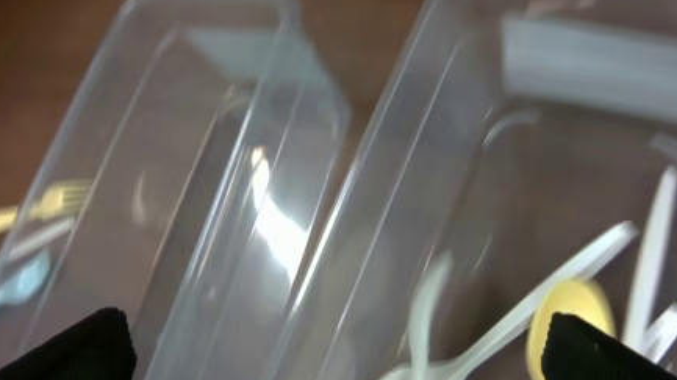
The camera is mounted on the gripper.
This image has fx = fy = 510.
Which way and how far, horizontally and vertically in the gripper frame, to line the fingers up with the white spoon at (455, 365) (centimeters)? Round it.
The gripper should go 5 cm right and 12 cm down.
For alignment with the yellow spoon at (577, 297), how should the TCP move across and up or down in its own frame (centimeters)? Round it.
Shift 10 cm right and 8 cm down.
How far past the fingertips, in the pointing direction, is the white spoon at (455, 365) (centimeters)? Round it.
Looks like 10 cm.
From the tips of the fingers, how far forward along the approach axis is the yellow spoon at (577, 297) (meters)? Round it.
0.10 m along the approach axis.
